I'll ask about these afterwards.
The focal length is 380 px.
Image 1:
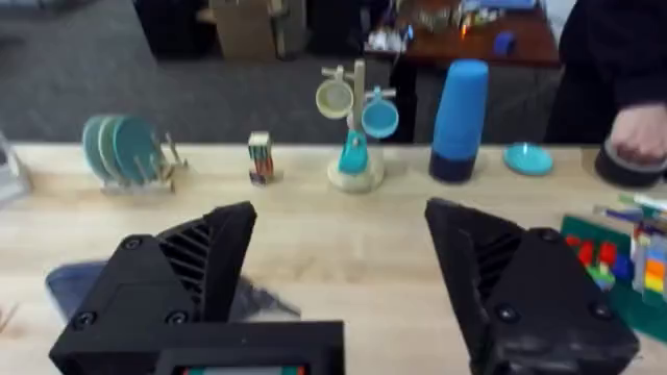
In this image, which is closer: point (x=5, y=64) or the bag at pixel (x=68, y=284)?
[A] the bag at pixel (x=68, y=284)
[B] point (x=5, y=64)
A
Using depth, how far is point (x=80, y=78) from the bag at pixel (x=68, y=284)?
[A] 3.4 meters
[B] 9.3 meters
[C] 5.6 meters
A
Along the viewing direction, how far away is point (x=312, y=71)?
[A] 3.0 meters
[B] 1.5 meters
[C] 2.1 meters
A
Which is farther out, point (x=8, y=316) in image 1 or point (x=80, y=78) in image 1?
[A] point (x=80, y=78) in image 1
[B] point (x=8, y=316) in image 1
A
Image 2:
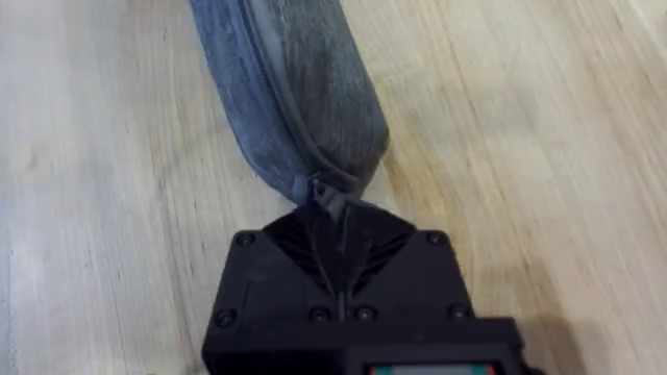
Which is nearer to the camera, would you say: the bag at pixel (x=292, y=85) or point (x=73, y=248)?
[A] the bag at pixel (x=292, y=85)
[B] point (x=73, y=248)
A
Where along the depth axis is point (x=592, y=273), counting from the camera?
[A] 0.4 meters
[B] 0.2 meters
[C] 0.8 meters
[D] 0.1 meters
B
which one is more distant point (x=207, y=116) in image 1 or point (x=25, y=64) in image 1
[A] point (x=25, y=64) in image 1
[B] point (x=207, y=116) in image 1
A
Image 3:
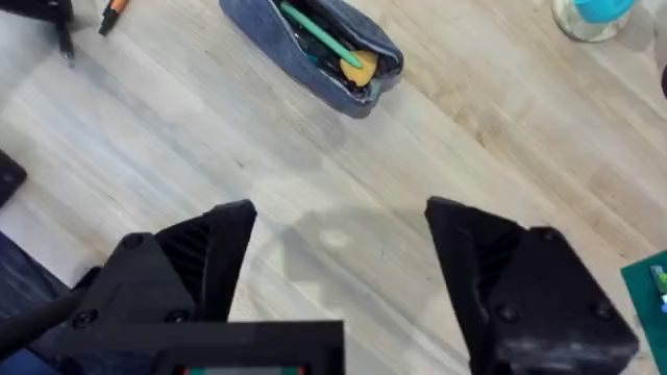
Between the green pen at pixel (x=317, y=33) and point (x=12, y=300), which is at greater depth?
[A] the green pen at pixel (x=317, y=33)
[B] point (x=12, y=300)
B
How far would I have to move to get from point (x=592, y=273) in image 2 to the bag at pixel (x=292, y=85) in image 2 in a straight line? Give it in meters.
0.2 meters
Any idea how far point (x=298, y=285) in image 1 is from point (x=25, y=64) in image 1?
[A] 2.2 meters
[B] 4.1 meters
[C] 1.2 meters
B
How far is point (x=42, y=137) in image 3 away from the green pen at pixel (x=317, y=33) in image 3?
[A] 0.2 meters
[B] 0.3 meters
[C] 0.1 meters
B
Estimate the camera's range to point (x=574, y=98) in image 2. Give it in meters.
0.2 meters
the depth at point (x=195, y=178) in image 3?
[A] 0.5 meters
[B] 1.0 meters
A
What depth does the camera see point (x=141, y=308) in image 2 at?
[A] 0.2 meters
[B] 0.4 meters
A
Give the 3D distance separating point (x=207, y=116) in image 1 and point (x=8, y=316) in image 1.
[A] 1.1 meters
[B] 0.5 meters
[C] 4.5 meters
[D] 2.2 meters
D
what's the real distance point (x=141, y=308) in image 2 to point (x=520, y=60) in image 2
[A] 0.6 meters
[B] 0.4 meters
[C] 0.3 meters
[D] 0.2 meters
C
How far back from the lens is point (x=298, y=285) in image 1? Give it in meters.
0.5 meters
